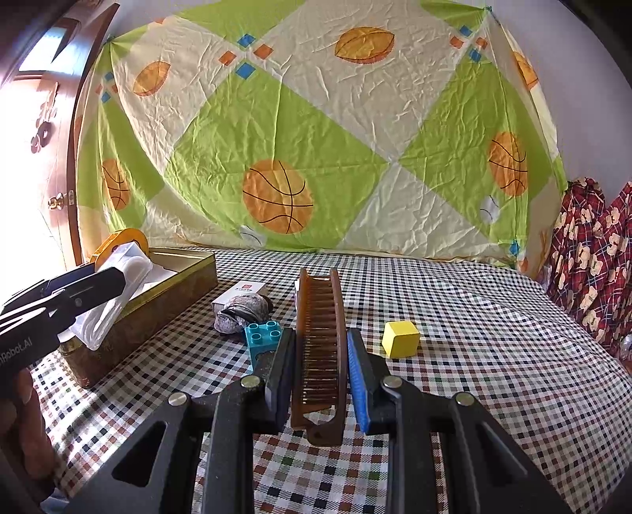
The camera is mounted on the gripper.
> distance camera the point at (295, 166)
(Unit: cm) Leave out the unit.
45.9
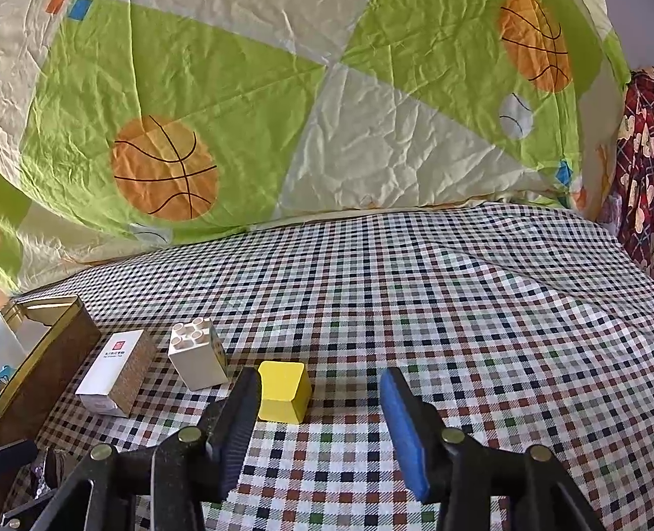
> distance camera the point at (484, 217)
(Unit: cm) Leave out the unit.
36.0
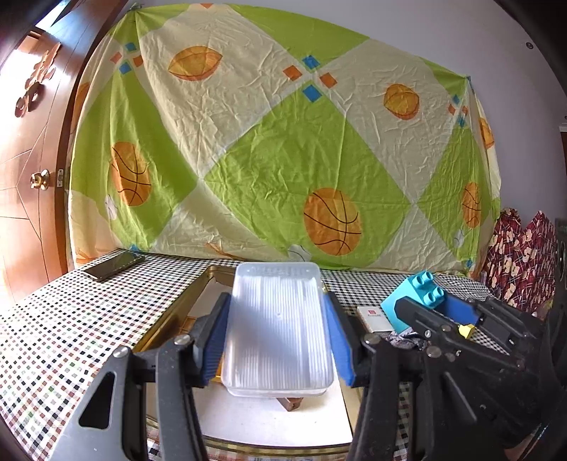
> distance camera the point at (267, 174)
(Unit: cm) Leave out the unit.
46.0
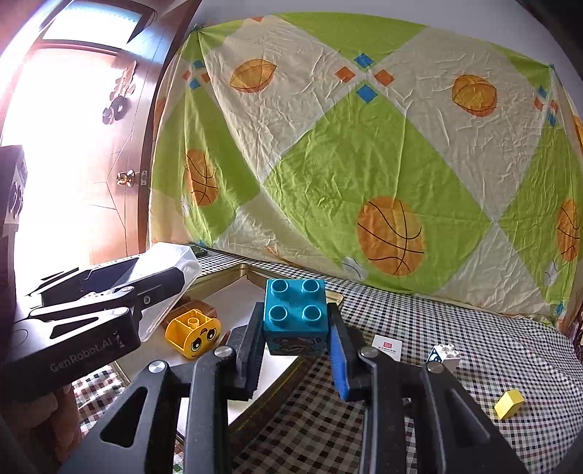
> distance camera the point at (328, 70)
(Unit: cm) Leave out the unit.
39.2
